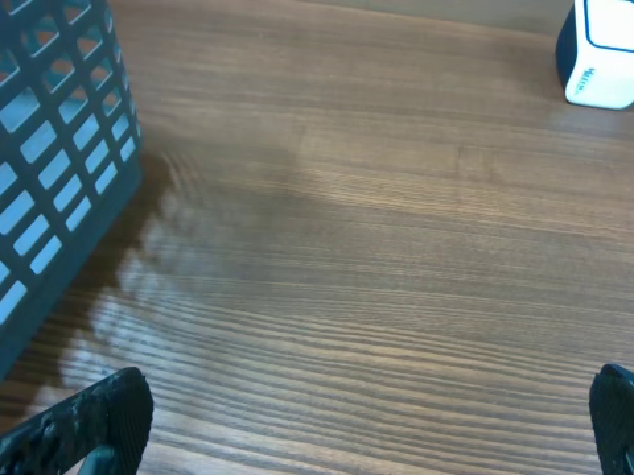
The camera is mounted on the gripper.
Prompt: What's the z-distance of the grey basket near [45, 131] from the camera?
Response: 0.250 m.

Prompt: what's the side-to-side gap from the fingers to the grey basket
Response: Left: 0.193 m.

Prompt: Wrist camera view: which way, up or down, to aim the gripper at the grey basket?
Response: Up.

